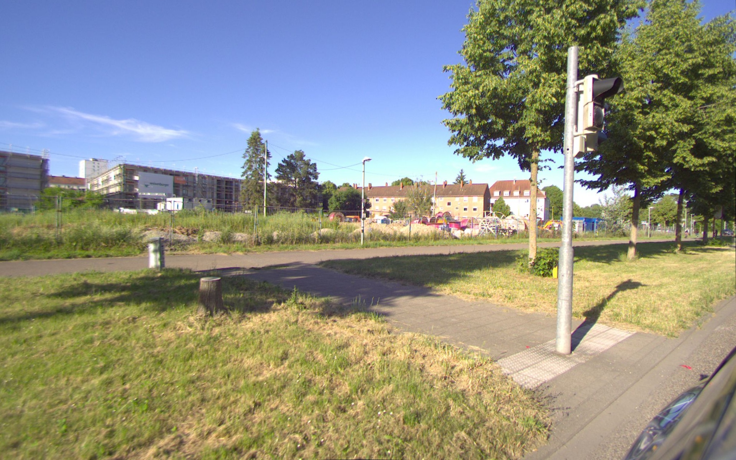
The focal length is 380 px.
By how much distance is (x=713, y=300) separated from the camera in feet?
24.4

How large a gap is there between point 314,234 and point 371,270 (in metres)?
9.60

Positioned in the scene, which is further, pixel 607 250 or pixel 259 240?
pixel 607 250

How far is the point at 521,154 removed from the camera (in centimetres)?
1403

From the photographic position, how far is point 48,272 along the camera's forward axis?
8.97m

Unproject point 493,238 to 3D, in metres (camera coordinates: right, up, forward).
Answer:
(10.17, -0.98, 29.74)

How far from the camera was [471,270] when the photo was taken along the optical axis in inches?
457

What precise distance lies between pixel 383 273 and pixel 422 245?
1236cm

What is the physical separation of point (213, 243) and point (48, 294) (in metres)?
9.55

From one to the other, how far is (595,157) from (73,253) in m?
24.1

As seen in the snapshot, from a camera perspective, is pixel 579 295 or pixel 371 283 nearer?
pixel 579 295

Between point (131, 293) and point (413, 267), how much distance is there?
23.9ft

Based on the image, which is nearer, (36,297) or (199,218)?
(36,297)

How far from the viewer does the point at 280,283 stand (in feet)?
28.0

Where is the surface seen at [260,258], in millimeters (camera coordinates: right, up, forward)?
(-3574, -1109, 13254)

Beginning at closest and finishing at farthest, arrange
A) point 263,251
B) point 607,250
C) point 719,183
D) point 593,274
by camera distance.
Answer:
1. point 593,274
2. point 263,251
3. point 607,250
4. point 719,183

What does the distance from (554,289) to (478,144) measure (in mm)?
5307

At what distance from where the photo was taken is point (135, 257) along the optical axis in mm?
12469

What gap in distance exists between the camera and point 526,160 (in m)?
14.3

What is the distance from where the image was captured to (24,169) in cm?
7465

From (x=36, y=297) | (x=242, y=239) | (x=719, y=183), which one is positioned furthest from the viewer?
(x=719, y=183)

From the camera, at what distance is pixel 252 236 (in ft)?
57.0

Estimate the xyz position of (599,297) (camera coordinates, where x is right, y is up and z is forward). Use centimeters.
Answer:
(455, -133, 732)
